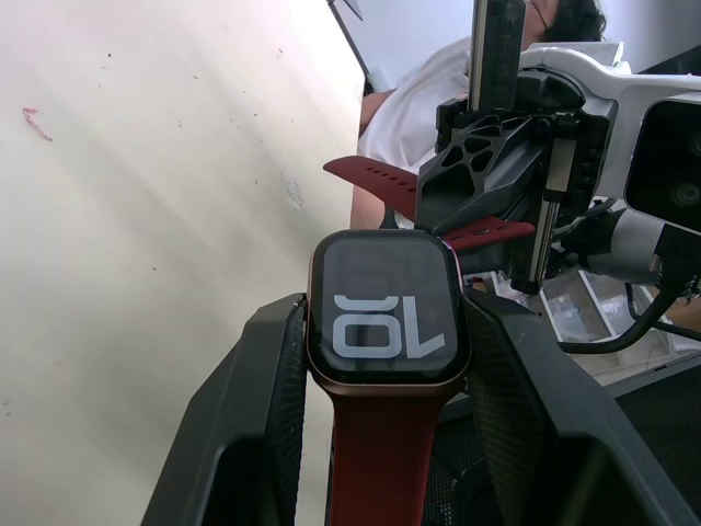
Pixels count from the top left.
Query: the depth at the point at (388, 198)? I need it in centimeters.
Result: about 13.6 centimeters
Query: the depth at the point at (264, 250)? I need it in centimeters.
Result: about 24.6 centimeters
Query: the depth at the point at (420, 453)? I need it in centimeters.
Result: about 9.4 centimeters
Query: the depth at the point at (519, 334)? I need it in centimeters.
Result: about 7.2 centimeters
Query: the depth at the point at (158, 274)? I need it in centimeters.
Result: about 17.4 centimeters
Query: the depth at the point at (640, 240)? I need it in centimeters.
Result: about 29.0 centimeters
